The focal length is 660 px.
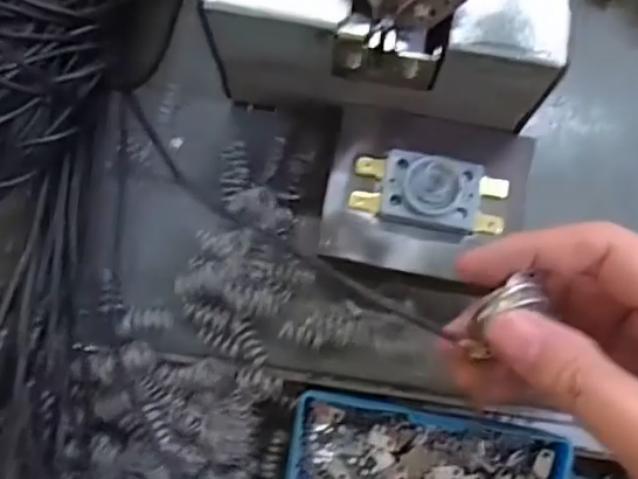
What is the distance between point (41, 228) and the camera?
0.256 meters

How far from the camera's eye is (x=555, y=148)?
301 mm

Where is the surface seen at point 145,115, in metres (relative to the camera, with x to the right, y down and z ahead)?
(-0.076, -0.055, 0.291)

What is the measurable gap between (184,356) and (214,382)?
0.018 metres

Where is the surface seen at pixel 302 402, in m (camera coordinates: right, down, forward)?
(-0.007, 0.069, 0.280)

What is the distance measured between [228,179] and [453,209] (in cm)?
9.8

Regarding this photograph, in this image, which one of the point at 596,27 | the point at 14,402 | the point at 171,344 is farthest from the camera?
the point at 596,27

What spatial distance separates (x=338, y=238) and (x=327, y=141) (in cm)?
4.5

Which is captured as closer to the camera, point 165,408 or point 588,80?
point 165,408

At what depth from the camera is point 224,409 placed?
28.0 centimetres

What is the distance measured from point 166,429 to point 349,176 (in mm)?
130

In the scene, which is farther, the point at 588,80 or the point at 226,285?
the point at 588,80

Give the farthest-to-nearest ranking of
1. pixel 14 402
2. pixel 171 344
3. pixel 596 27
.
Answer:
pixel 596 27
pixel 171 344
pixel 14 402

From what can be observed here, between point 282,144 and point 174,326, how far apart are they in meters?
0.092

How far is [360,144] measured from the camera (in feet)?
0.901

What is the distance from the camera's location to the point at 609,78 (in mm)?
308

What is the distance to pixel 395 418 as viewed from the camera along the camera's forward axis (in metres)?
0.294

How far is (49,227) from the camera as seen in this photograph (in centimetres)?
25.8

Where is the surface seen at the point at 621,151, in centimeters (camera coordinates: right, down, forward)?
(13.7, -4.0, 30.1)

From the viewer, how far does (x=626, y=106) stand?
0.306 metres

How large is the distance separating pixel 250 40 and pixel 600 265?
0.479 feet

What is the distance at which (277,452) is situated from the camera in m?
0.294

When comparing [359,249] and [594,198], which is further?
[594,198]
